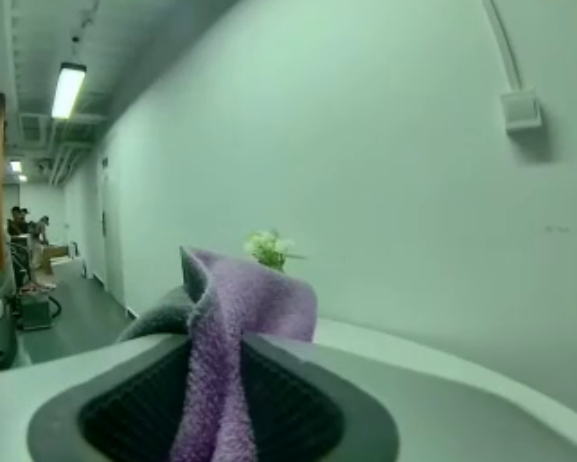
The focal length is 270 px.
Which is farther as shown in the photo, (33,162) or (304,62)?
(33,162)

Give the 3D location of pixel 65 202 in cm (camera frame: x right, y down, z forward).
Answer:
(-435.5, -49.3, 413.5)

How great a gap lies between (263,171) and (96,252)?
3.740 metres

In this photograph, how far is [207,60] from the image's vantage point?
4.170 feet

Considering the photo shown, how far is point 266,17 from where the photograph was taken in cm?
97.8

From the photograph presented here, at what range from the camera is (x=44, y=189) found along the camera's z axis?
371.0 cm

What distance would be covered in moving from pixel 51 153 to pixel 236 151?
4222mm

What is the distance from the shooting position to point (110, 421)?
0.053m

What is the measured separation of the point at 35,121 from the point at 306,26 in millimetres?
3638

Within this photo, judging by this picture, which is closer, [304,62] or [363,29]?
[363,29]

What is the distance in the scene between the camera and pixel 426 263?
2.483ft

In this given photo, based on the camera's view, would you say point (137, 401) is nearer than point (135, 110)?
Yes

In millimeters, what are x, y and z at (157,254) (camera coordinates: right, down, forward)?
(-987, 196, 1889)

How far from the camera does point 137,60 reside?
193.9cm

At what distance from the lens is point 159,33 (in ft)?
5.339

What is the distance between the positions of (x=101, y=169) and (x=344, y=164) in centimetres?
337.6

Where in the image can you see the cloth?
(214, 439)

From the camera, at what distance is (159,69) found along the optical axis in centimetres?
166.2
